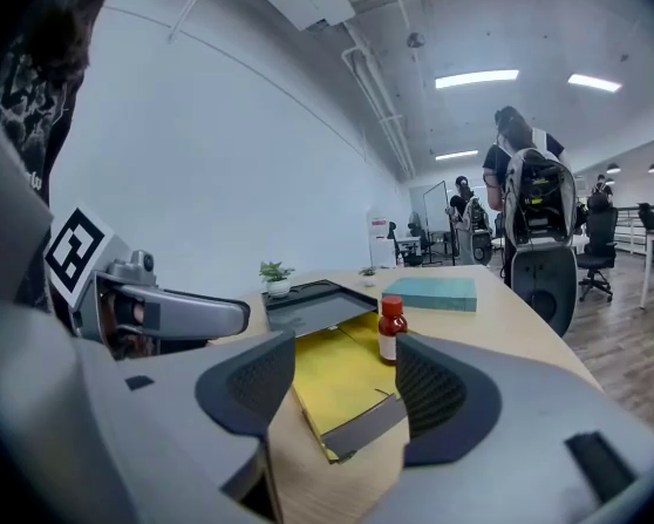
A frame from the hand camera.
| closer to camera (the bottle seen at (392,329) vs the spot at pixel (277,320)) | The bottle seen at (392,329). |
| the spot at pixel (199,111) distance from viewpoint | 59 centimeters. |
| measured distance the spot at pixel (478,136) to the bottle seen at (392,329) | 626 centimeters. |
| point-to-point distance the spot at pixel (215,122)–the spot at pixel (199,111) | 10 centimeters. |
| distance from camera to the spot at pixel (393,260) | 235 centimeters. |
